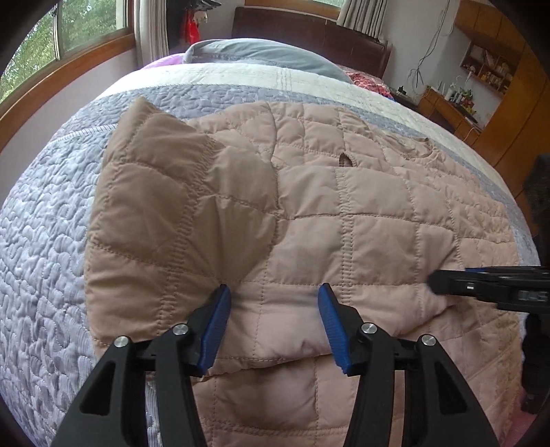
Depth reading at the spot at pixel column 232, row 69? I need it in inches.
14.3 in
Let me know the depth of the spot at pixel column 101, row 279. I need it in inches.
3.0 in
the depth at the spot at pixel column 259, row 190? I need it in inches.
5.4 in
